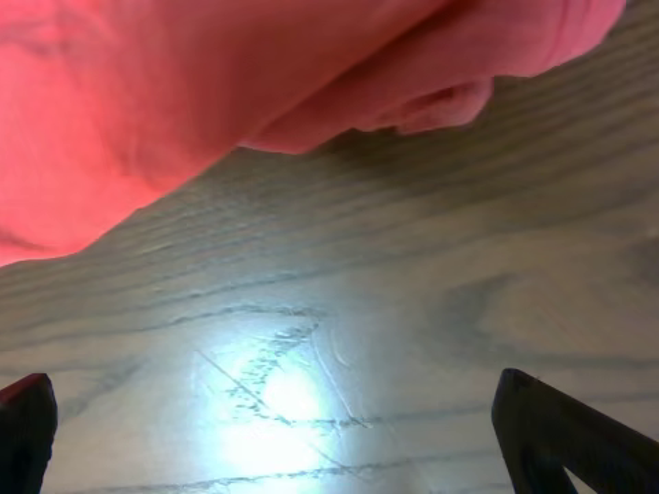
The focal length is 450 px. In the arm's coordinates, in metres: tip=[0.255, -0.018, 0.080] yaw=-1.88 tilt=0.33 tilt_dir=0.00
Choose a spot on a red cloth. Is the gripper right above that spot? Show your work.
Red cloth: pixel (35, 111)
Where the gripper would land: (294, 302)
Gap right in the image ≈ -0.109 m
Gap up in the image ≈ 0.079 m
Image right, in the arm's axes = (cos(yaw), sin(yaw)) = (cos(-1.88), sin(-1.88)) = (-0.304, -0.953)
Image up, in the arm's axes = (-sin(yaw), cos(yaw)) = (0.953, -0.304)
Move = gap right × image right + gap up × image up = -0.109 × (-0.304, -0.953) + 0.079 × (0.953, -0.304) = (0.108, 0.080) m
Target = tip + move = (0.255, -0.018) + (0.108, 0.080) = (0.363, 0.062) m
Length of the move = √(0.108² + 0.080²) = 0.134 m
Lined up (within 0.02 m)? 0.134 ≥ 0.02, so no
